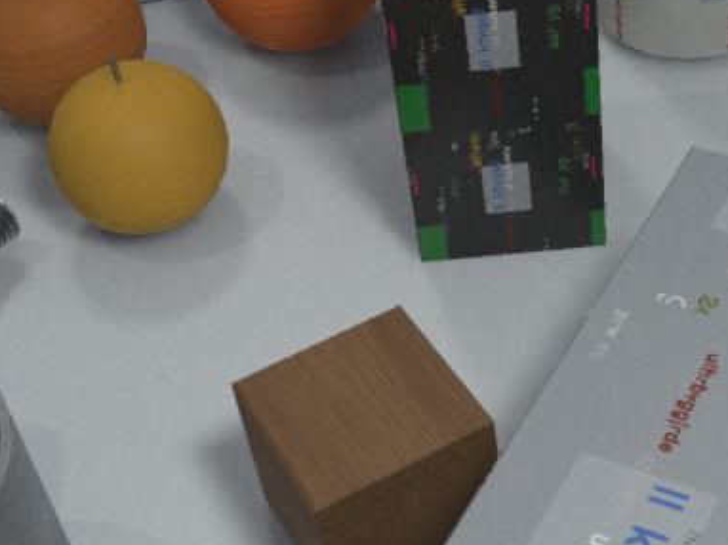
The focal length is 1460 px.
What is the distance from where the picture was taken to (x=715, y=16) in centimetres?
54.1

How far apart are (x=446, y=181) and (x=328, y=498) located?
14.4 cm

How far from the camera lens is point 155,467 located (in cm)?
45.0

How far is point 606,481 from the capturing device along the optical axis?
323 mm

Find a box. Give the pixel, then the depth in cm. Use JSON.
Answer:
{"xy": [492, 37], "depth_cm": 43.6}

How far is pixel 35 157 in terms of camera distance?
57.6cm

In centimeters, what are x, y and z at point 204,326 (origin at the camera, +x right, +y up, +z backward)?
(-5.3, -1.8, -49.3)

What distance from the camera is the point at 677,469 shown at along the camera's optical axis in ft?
1.058

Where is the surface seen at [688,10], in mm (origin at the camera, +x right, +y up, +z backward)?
(122, 98, -541)

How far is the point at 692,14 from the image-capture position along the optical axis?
541mm

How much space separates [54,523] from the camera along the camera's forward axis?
0.389 m

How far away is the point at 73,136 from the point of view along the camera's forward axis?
1.632 feet
